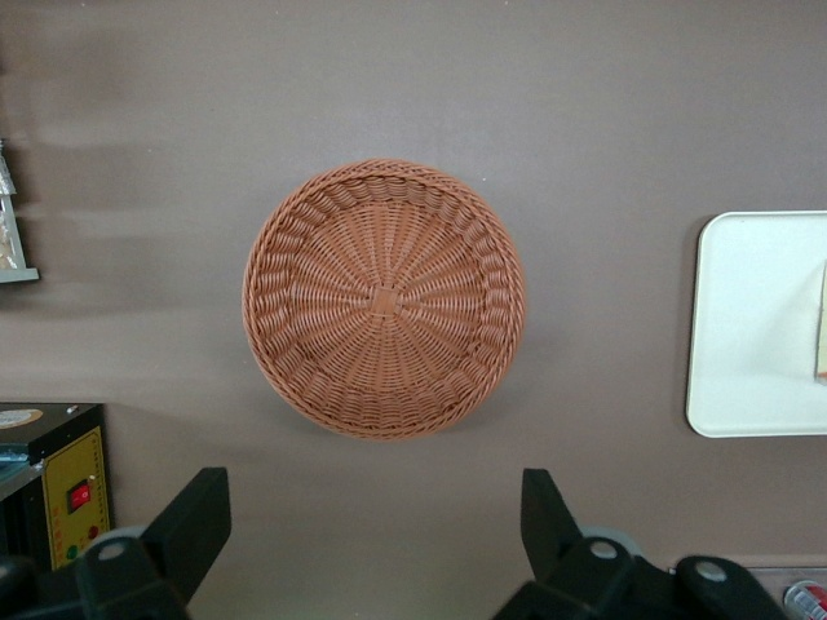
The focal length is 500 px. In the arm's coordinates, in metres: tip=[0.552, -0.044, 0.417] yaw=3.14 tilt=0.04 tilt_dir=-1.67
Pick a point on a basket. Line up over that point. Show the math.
Basket: at (384, 299)
Going straight down, the gripper lands at: (403, 316)
Offset right in the picture ≈ -0.020 m
Offset up in the picture ≈ 0.020 m
Picture right, in the arm's axes = (cos(yaw), sin(yaw)) = (cos(3.14), sin(3.14)) = (-1.000, 0.002)
Picture up, in the arm's axes = (-sin(yaw), cos(yaw)) = (-0.002, -1.000)
Move = offset right × picture right + offset up × picture up = -0.020 × (-1.000, 0.002) + 0.020 × (-0.002, -1.000) = (0.020, -0.020) m
New position = tip + move = (0.552, -0.044) + (0.020, -0.020) = (0.572, -0.064) m
Distance to move = √(0.020² + (-0.020)²) = 0.028 m
Already lined up (within 0.02 m)? 0.028 ≥ 0.02, so no
